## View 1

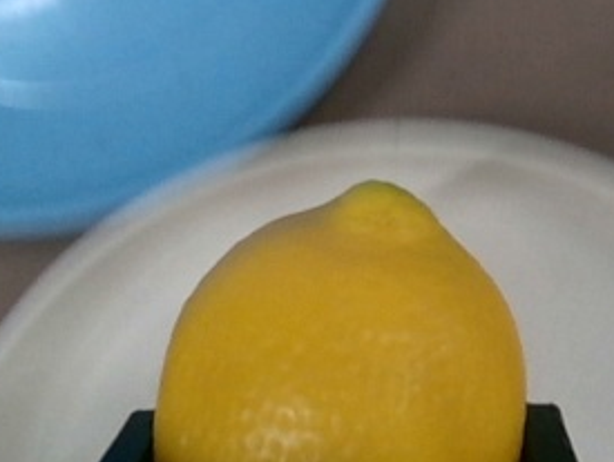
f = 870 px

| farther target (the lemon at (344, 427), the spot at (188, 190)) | the spot at (188, 190) |
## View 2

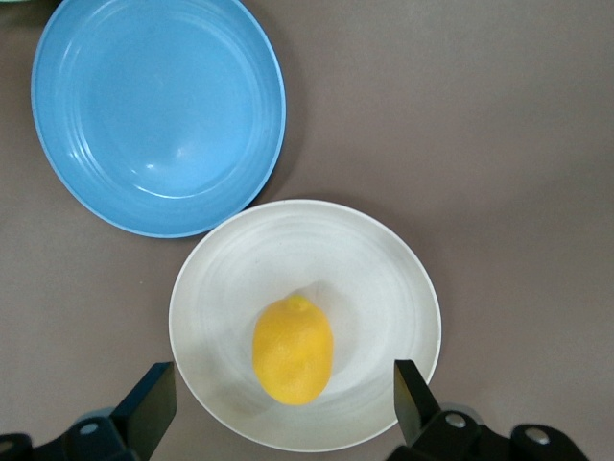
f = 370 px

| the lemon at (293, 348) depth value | 0.263 metres |
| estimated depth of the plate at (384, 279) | 0.298 metres |
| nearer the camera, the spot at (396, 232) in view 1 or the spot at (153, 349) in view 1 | the spot at (396, 232) in view 1 |
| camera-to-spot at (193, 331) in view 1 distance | 0.136 metres |
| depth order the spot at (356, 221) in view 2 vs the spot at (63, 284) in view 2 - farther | the spot at (63, 284) in view 2 |
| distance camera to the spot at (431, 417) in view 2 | 0.112 metres |
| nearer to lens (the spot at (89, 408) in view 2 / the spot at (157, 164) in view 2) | the spot at (157, 164) in view 2 |
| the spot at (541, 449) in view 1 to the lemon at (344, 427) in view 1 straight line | 0.038 metres |
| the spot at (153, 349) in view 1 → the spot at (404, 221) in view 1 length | 0.101 metres |
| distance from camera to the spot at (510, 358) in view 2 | 0.321 metres |
